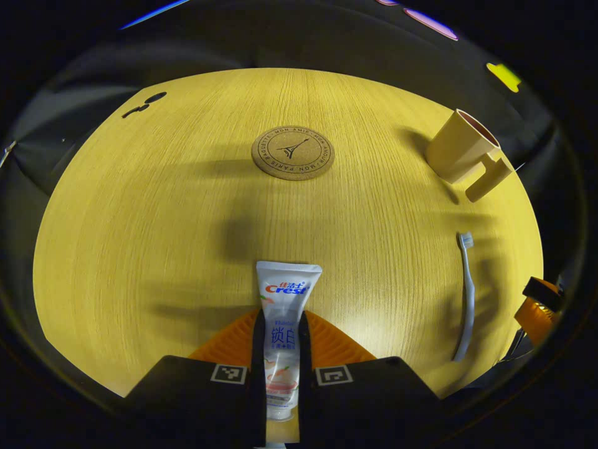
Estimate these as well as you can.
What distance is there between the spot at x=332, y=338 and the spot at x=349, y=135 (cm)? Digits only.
24.8
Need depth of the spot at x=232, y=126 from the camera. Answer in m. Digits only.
0.213
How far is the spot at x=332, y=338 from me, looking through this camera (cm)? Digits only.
9.8
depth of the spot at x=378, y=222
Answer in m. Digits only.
0.179
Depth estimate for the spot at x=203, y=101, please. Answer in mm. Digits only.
236
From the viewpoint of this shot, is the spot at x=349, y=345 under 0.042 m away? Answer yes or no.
No.
